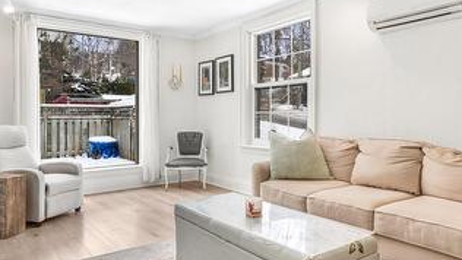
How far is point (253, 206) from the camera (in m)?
2.197
